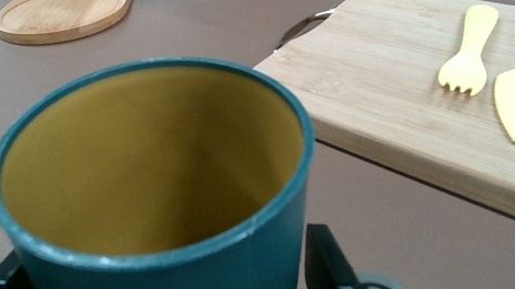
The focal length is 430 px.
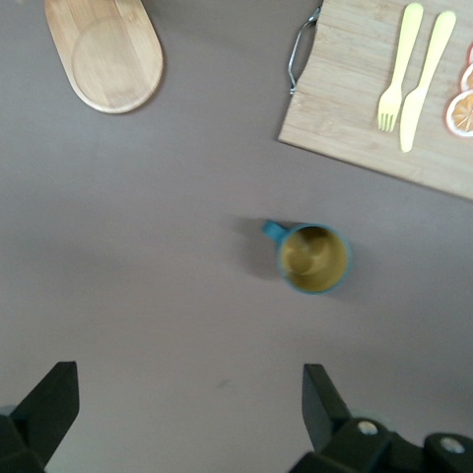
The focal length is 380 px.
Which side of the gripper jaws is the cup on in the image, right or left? right
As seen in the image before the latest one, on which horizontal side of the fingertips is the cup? left
